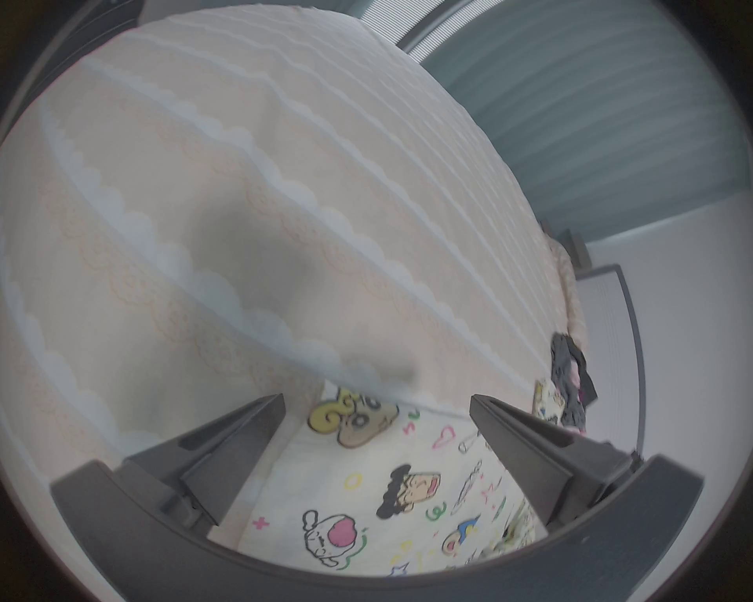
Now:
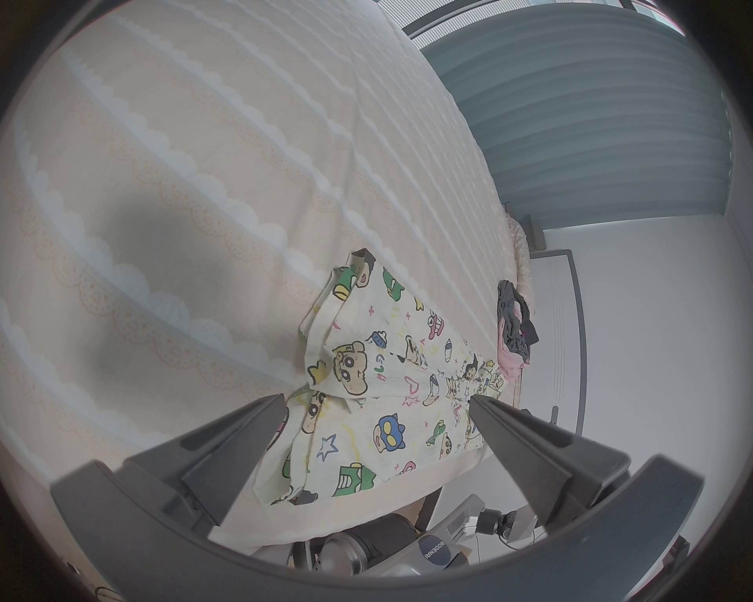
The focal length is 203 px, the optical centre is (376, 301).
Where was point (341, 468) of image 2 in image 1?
out of view
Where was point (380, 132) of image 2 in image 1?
[331, 202]
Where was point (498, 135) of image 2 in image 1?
[523, 145]
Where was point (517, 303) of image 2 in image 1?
[573, 363]
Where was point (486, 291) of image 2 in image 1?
[539, 374]
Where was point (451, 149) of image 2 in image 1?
[478, 181]
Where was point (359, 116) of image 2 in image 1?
[267, 186]
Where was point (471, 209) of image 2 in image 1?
[516, 263]
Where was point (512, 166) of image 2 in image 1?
[543, 178]
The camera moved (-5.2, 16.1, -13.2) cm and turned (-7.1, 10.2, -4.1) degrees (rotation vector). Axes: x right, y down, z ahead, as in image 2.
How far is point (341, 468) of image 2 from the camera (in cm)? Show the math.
Match in image 1: out of view, so can't triangulate
Depth ≈ 13.6 cm
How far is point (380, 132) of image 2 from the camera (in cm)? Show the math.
Match in image 1: (331, 202)
Lens distortion: too large to triangulate
Depth ≈ 24.2 cm
